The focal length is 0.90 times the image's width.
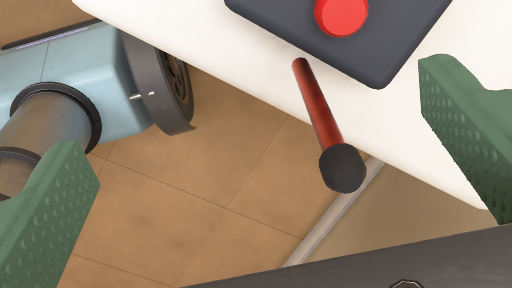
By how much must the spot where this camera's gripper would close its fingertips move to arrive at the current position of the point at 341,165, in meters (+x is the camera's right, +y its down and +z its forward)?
(0.051, 0.018, 0.110)

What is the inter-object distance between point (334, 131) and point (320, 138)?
1.0 cm

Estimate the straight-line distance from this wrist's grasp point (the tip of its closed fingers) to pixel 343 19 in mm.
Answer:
258

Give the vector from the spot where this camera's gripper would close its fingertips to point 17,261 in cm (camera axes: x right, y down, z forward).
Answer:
(-5.4, 3.4, -4.2)

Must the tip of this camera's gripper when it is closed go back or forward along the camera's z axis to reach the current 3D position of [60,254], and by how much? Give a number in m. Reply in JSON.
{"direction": "back", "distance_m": 0.025}

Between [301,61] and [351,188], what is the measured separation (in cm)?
17.2

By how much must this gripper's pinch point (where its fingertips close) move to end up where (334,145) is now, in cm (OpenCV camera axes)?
(4.9, 0.7, 12.3)

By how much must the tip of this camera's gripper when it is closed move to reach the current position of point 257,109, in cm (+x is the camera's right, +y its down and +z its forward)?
(0.7, -10.4, 132.6)

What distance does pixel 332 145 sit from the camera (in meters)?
0.277

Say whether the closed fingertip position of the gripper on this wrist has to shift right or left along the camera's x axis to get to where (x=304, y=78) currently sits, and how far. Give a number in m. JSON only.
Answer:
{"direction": "right", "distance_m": 0.042}

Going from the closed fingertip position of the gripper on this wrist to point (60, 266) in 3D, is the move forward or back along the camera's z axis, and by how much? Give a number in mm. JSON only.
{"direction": "back", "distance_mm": 25}

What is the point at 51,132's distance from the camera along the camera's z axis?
34.64 inches

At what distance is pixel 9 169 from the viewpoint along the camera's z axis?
0.766 metres

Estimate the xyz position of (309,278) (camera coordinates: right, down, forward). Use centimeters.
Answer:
(0.7, 1.8, 6.3)

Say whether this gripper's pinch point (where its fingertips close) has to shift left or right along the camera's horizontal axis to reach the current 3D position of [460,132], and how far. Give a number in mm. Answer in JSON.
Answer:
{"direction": "right", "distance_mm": 53}

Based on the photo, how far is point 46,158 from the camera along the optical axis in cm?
14.4

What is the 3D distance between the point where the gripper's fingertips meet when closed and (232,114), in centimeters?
133.4

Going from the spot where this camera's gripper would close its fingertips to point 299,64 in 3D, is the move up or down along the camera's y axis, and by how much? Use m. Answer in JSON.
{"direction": "up", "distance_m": 0.063}

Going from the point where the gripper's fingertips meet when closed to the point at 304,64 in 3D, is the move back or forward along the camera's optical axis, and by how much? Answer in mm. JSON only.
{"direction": "forward", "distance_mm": 248}
